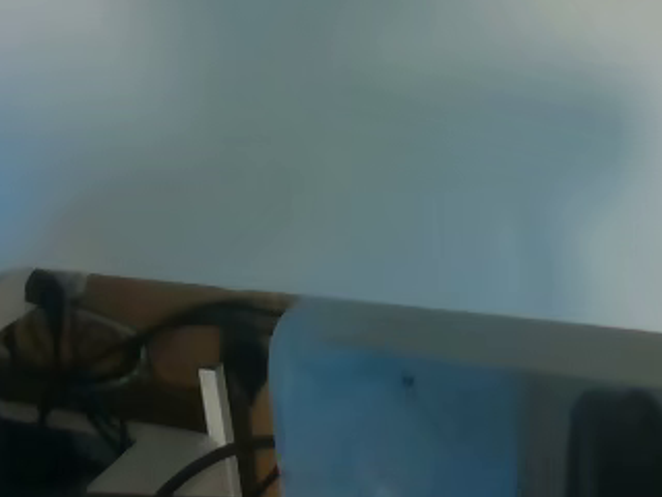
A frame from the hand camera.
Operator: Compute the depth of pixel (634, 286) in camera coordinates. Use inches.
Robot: 14.1 in or so.
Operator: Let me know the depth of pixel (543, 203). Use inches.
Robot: Pixel (543, 203) sits about 14.3 in away.
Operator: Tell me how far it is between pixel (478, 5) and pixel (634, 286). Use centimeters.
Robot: It's about 10.8 cm.
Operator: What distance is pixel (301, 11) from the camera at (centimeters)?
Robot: The camera is 38.7 cm from pixel (301, 11).
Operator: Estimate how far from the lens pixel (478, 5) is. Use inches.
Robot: 13.8 in, roughly.
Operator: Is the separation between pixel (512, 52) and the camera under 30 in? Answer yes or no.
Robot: yes
